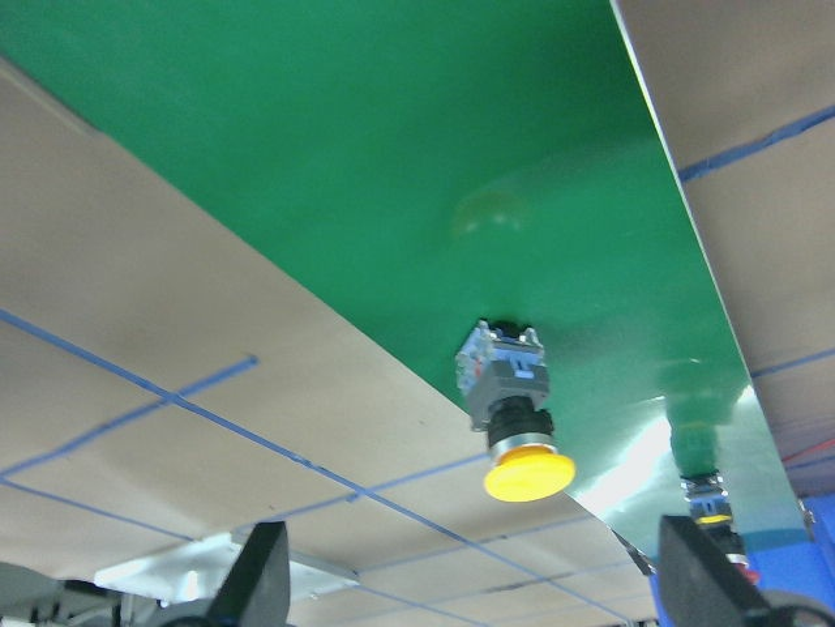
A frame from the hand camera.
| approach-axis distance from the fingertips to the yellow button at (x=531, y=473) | 10 cm. |
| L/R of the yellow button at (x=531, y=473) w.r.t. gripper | Right. |
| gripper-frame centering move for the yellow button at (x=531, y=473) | Right by 3 cm, then down by 2 cm. |
